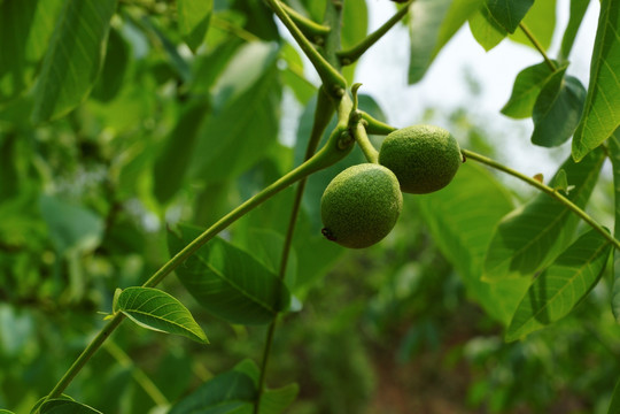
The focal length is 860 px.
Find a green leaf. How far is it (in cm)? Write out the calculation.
Position in the image: (472, 234)
Endpoints: (455, 176), (502, 322)
Size in the image = √((502 - 455)² + (322 - 176)²) = 153 px
Real size ≈ 11.0 cm
Depth = focal length · real size / size in the image = 860 · 11.0 / 153 = 61.8 cm
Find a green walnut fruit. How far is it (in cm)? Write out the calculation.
Position in the image: (361, 206)
Endpoints: (332, 239), (390, 171)
Size in the image = √((390 - 332)² + (239 - 171)²) = 89 px
Real size ≈ 4.3 cm
Depth = focal length · real size / size in the image = 860 · 4.3 / 89 = 41.6 cm
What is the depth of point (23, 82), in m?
0.67
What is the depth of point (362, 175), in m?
0.41
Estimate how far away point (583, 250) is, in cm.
51.3
